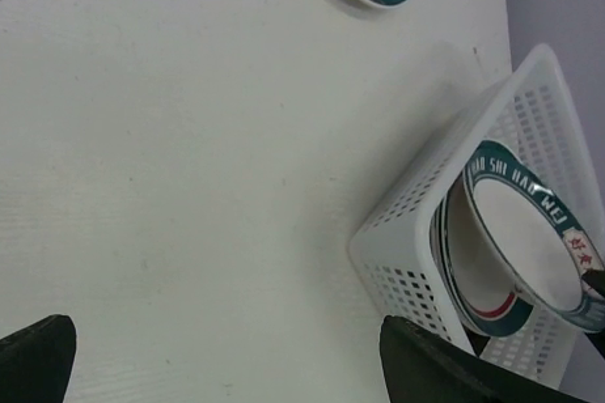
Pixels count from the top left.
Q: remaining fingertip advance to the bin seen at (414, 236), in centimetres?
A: 16.5
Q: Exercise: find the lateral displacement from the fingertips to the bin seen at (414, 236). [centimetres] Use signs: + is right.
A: 12.5
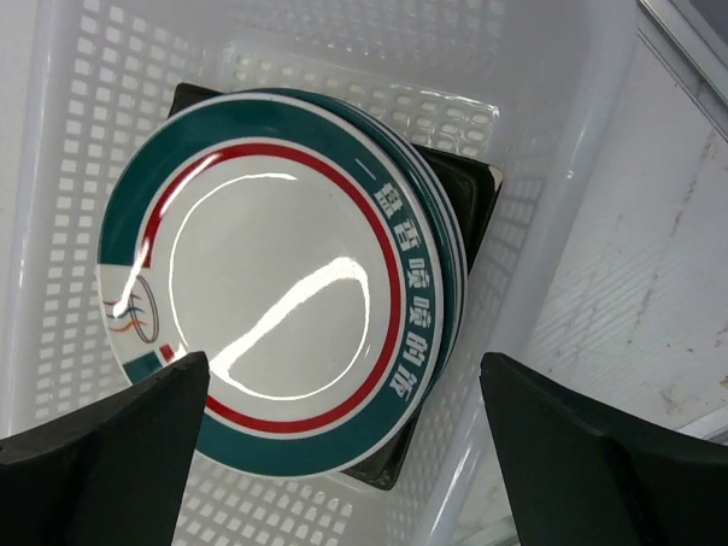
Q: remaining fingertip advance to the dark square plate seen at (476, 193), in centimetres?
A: 11.8
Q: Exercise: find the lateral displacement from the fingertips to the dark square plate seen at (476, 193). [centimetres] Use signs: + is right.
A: 6.9
